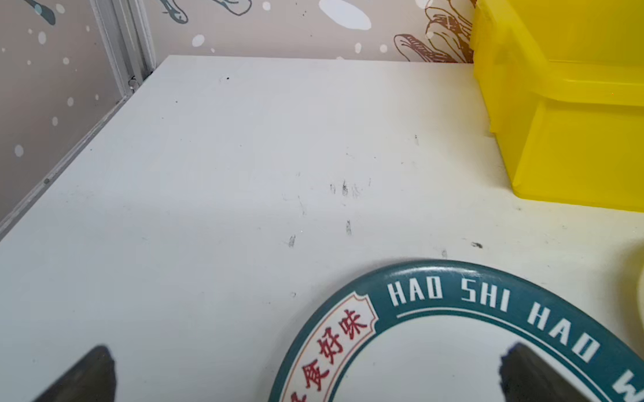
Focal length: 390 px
distance camera pixel (464,164)
Reply in plain English. -> The distance between the lens and pixel (464,164) is 32.0 cm.
How far does pixel (637,7) lie from the point of view of this shot? Reply in plain English. -> Relative to the camera, pixel (637,7) sits at a depth of 38.2 cm.
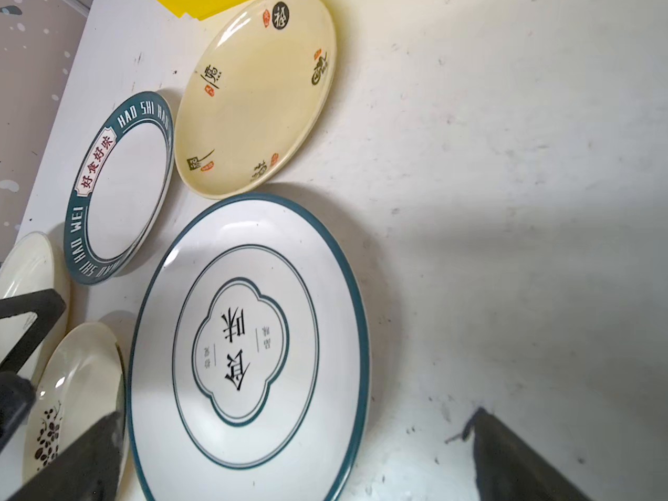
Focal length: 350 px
distance camera pixel (414,306)
Reply in plain English. -> The distance between the lens and pixel (414,306) is 17.0 cm.
How far does pixel (272,204) lie from the point of view of this shot? Reply in plain English. -> Relative to the camera, pixel (272,204) sits at a depth of 20.3 cm.
